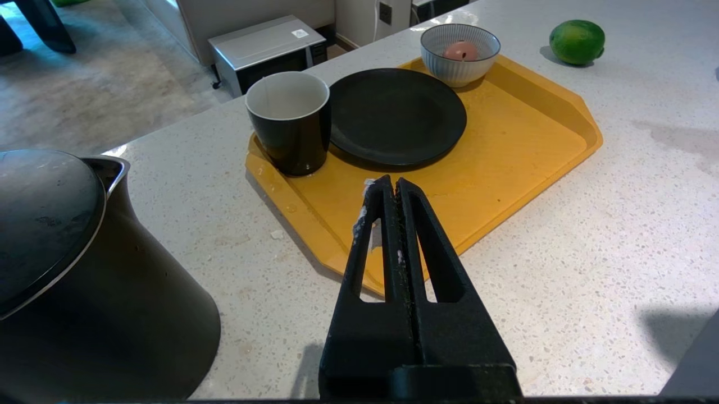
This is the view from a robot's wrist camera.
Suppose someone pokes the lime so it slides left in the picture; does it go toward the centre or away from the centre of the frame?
toward the centre

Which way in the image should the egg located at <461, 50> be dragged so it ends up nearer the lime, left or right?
right

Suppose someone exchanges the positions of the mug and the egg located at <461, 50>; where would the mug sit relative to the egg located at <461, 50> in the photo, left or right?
right

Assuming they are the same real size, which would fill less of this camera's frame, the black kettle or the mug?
the mug

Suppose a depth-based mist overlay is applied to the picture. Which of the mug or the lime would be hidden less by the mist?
the mug

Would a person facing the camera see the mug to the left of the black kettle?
yes

